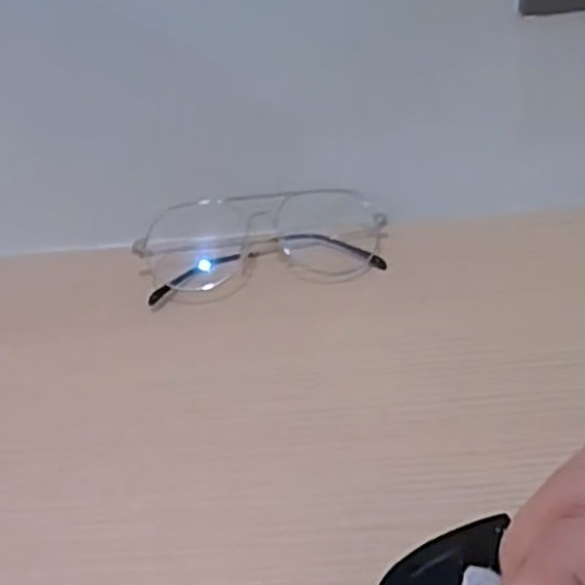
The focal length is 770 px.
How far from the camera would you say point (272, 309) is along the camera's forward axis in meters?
0.391

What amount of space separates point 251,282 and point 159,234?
0.056 m

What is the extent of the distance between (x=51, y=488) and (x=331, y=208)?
20.7cm

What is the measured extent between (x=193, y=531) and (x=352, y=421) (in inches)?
3.30

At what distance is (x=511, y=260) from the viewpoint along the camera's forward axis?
15.72 inches

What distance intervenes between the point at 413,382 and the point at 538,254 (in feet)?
0.351

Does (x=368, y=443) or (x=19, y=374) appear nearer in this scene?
(x=368, y=443)

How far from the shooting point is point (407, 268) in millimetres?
403

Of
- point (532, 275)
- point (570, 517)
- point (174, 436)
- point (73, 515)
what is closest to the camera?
point (570, 517)

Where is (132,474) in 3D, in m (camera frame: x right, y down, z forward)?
(-0.068, 0.078, 0.323)

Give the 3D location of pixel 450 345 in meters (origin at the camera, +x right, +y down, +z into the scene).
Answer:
(0.074, 0.025, 0.362)

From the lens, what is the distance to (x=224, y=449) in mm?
332

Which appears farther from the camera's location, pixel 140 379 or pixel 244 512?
pixel 140 379

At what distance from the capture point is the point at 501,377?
34.6 centimetres

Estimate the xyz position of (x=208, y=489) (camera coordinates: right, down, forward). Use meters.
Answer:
(-0.035, 0.082, 0.317)

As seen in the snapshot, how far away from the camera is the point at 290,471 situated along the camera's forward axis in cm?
32.2

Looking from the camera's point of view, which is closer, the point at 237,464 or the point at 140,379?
the point at 237,464

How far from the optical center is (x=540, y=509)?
0.233 metres

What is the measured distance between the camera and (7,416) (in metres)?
0.348

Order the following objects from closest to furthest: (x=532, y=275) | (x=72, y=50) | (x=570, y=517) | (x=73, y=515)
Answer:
(x=570, y=517)
(x=73, y=515)
(x=532, y=275)
(x=72, y=50)

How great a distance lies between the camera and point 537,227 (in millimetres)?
421

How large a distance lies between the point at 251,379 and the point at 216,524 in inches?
3.00
